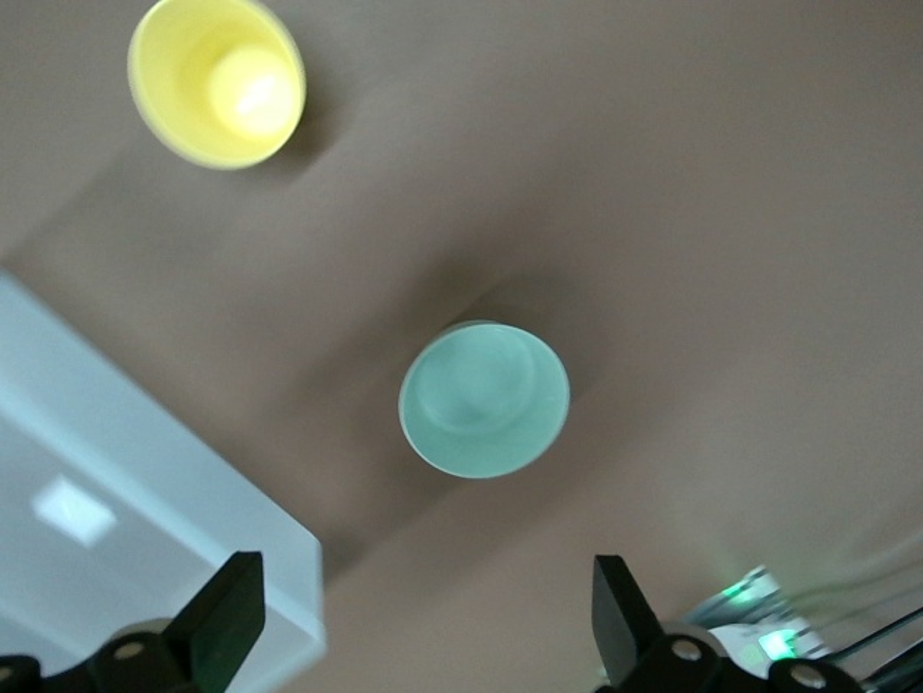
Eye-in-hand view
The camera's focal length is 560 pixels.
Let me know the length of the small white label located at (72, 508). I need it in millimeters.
Roughly 54 mm.
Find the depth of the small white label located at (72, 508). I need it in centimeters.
Roughly 42 cm.
